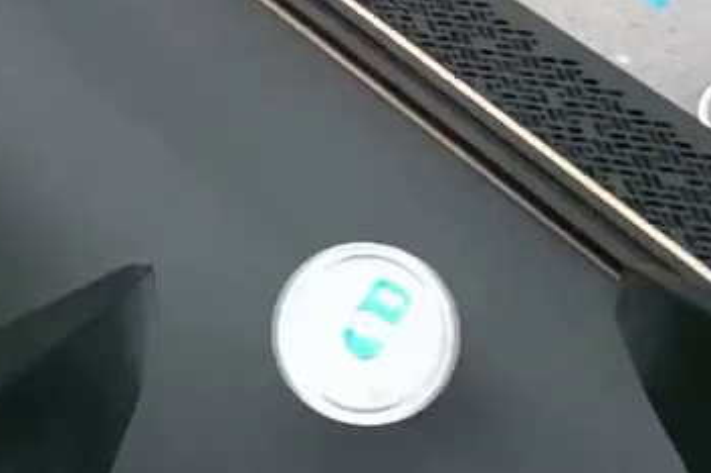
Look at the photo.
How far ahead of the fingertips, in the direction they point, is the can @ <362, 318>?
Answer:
I'd say 7.0 centimeters.
